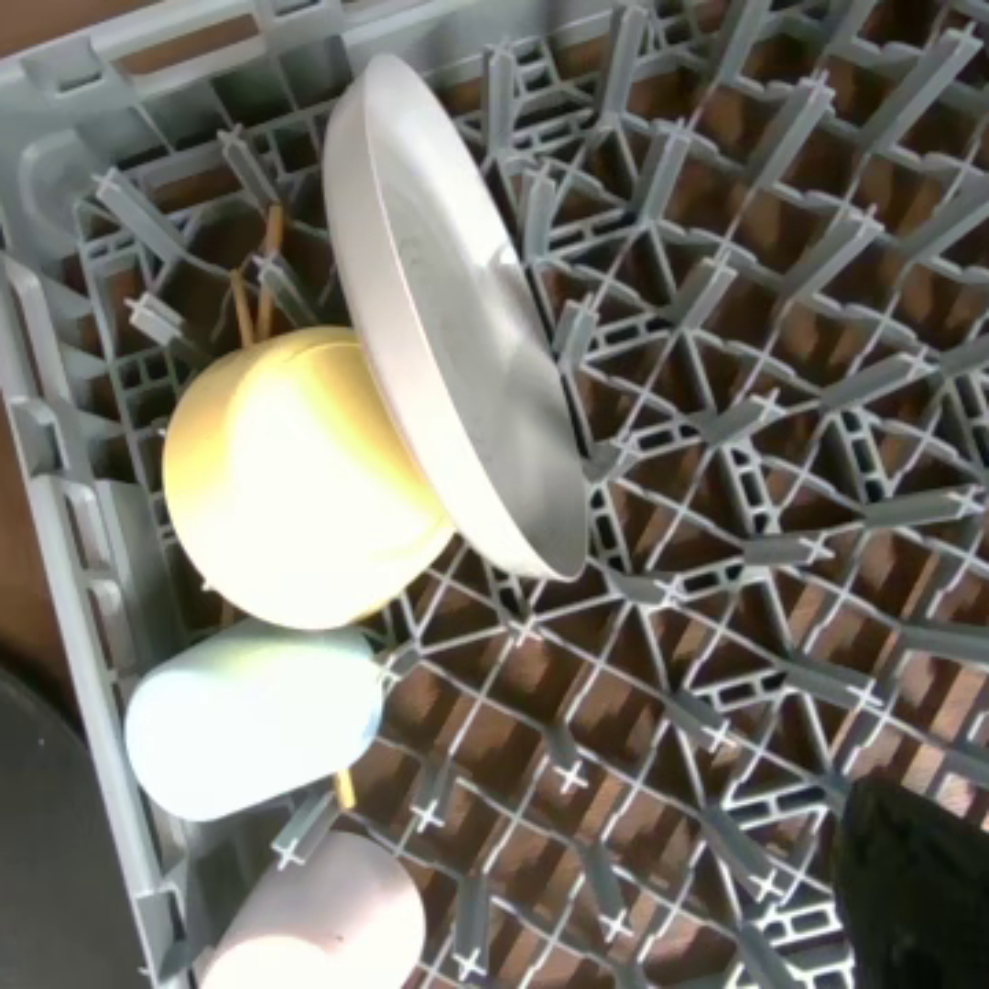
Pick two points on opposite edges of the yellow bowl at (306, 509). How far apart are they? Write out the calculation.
Physical span ≈ 10.8 cm
Edge pixels: (225, 357), (359, 616)
Span in pixels = √((359 - 225)² + (616 - 357)²) = 292 px
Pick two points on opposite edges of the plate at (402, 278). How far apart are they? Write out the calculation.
Physical span ≈ 15.7 cm
Edge pixels: (355, 80), (545, 578)
Span in pixels = √((545 - 355)² + (578 - 80)²) = 533 px
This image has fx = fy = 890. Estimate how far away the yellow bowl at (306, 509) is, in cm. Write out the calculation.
Distance = focal length · physical span / span in pixels = 890 · 10.8 / 292 = 32.9 cm
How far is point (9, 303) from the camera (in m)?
0.348
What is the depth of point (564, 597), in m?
0.398
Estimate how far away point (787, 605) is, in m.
0.386
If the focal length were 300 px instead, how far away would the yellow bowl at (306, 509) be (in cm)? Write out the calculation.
Distance = focal length · physical span / span in pixels = 300 · 10.8 / 292 = 11.1 cm
